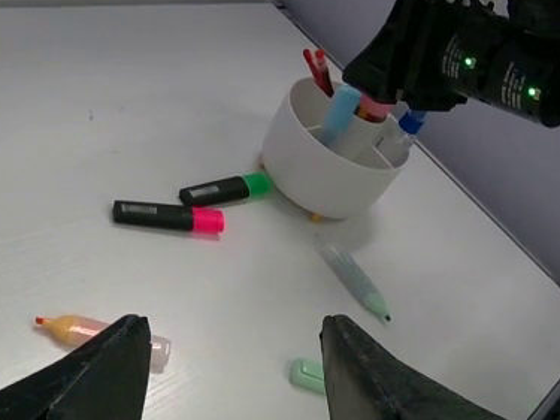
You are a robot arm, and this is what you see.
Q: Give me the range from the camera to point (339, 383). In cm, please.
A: 11.8 cm
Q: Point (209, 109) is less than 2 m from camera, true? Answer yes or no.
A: yes
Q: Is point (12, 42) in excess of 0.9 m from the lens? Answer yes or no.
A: no
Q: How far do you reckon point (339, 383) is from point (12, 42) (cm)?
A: 64.2 cm
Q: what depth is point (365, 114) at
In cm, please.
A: 60.1 cm
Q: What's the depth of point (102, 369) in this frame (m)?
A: 0.103 m
